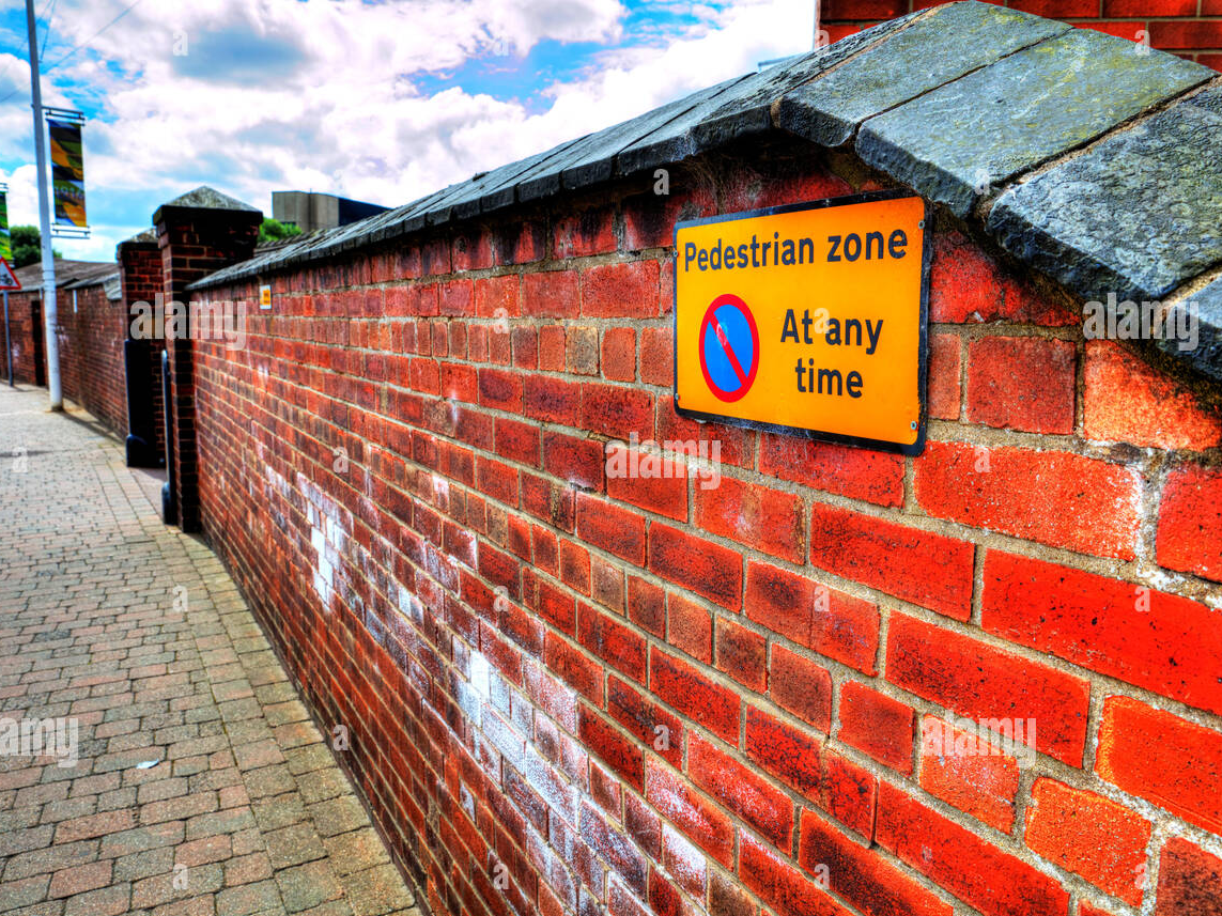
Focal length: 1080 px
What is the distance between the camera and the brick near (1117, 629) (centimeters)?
Looks like 81.9 centimeters.

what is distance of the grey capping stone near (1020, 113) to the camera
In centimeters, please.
Close to 88.0 centimeters.

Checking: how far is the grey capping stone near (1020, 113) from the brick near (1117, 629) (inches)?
About 16.7 inches, straight-line.

